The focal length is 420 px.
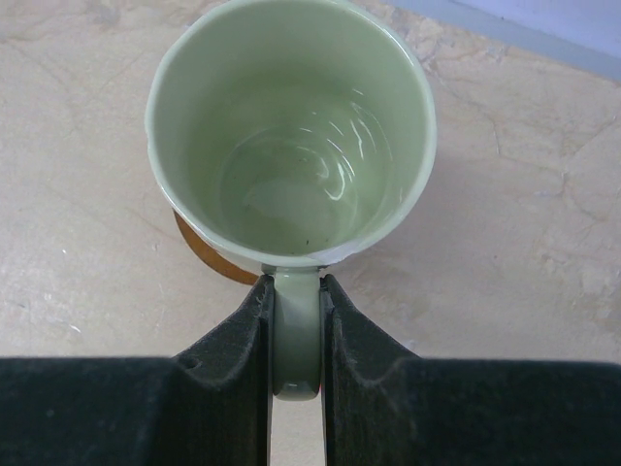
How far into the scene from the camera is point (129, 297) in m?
0.228

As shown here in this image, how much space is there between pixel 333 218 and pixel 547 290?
6.13 inches

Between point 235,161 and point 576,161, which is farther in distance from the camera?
point 576,161

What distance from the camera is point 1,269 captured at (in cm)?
22.3

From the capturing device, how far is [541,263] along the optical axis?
259 mm

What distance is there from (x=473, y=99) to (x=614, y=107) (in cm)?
9.9

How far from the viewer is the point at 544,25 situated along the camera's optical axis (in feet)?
0.960

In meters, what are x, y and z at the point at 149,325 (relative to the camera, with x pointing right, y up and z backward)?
(-0.088, -0.051, -0.227)

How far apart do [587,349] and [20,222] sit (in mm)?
336

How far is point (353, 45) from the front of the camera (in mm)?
140

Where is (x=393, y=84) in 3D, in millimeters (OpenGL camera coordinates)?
(27, 49, -139)

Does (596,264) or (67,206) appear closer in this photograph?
(67,206)

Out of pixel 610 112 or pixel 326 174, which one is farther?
pixel 610 112

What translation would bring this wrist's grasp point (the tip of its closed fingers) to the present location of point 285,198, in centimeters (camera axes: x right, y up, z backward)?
(-0.6, 3.3, -3.8)

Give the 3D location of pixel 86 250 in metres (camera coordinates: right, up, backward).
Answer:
(-0.124, -0.010, -0.230)

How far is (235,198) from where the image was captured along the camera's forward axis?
0.182 m

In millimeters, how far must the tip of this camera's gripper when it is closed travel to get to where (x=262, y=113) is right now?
70

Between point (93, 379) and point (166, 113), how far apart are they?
11.0 cm

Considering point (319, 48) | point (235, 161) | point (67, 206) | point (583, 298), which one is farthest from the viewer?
point (583, 298)

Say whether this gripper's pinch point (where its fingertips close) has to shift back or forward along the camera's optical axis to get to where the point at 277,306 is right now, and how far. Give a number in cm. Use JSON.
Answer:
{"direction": "back", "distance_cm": 3.2}

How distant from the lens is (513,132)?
0.272 meters

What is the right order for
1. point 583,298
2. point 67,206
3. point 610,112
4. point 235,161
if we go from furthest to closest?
1. point 610,112
2. point 583,298
3. point 67,206
4. point 235,161

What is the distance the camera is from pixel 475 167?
0.265 meters

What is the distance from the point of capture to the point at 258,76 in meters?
0.154

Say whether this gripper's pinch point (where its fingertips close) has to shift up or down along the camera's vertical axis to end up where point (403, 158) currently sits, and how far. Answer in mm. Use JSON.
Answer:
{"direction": "up", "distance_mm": 43}

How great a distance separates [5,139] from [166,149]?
0.560ft

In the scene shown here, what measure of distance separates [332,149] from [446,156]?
11.3cm
